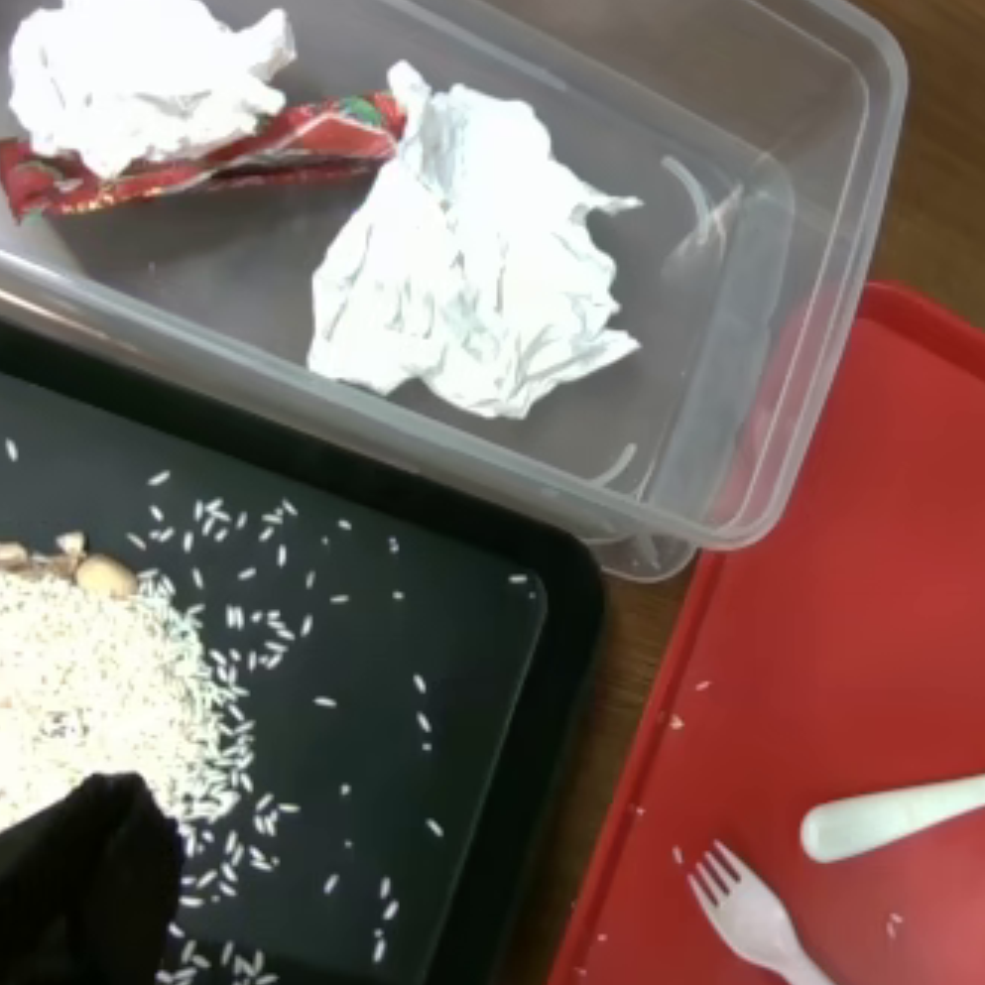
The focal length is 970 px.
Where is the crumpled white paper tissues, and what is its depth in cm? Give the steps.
Location: (465, 260)
Edge pixels: (447, 402), (536, 118)
Size in the image = sqrt((536 - 447)**2 + (402 - 118)**2) = 298 px
Actual size ~ 11.4 cm
Distance from the camera = focal length * actual size / size in the image = 970 * 11.4 / 298 = 37.1 cm
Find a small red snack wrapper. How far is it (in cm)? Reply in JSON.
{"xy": [209, 150], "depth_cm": 30.7}
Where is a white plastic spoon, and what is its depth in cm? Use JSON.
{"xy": [950, 804], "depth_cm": 39.2}
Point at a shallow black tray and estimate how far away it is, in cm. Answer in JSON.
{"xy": [465, 703], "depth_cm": 34.1}
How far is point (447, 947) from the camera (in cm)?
32.5
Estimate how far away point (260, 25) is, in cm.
31.6
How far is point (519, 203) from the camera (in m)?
0.35
